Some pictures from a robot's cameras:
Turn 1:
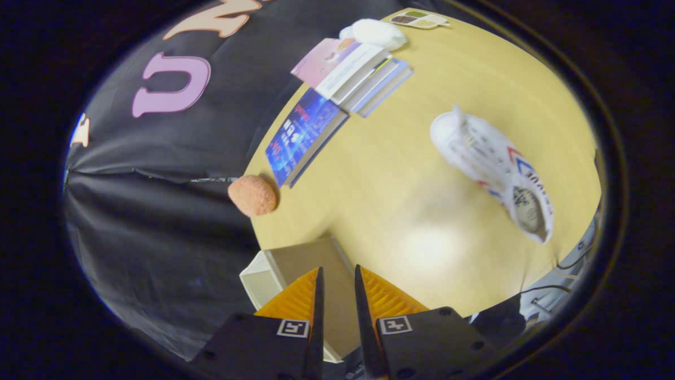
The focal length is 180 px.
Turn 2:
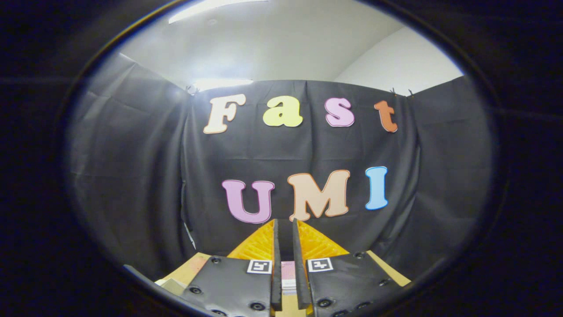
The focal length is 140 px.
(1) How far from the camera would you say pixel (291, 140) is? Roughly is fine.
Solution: Roughly 81 centimeters.
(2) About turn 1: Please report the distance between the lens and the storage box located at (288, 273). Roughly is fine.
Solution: Roughly 25 centimeters.
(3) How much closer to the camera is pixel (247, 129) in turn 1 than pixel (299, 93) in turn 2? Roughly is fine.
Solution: 19 centimeters.
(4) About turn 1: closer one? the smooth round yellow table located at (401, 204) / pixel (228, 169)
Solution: The smooth round yellow table located at (401, 204).
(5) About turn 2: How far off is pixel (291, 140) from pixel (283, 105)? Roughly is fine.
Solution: Roughly 27 centimeters.
